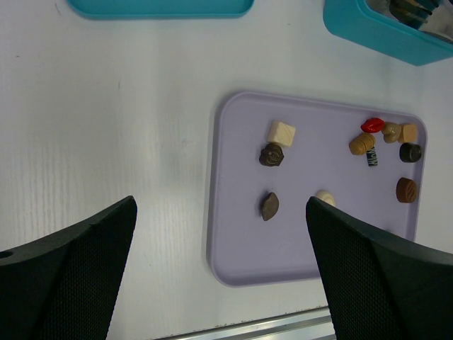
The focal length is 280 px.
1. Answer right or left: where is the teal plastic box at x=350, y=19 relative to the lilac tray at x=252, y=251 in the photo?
right
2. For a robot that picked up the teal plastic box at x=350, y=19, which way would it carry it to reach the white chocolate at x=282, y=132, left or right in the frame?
left
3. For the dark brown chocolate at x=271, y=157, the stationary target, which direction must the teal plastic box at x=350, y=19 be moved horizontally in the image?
left
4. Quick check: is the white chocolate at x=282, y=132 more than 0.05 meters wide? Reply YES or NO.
NO
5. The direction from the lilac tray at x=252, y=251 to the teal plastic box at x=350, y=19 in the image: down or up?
up
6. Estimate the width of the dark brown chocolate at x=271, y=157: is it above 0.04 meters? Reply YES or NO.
NO
